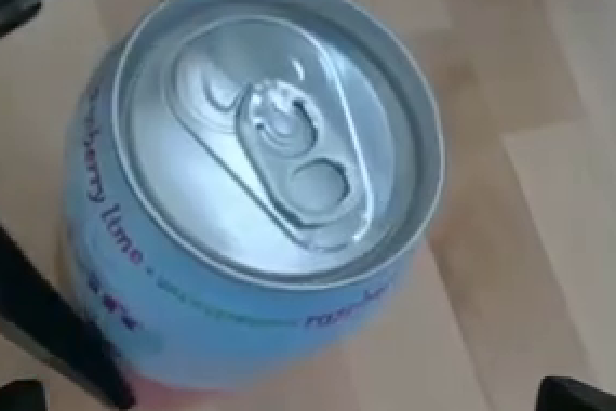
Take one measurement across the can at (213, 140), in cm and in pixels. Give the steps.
Physical size ~ 6.2 cm
Edge pixels: (132, 34), (357, 328)
Size in the image = sqrt((357 - 132)**2 + (328 - 34)**2) = 370 px
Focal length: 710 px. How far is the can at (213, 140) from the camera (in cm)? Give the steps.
Distance = focal length * physical size / size in the image = 710 * 6.2 / 370 = 11.9 cm
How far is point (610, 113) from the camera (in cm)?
29.5
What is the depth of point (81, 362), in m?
0.149
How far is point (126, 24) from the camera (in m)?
0.249
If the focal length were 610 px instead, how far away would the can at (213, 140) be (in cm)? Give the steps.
Distance = focal length * physical size / size in the image = 610 * 6.2 / 370 = 10.2 cm
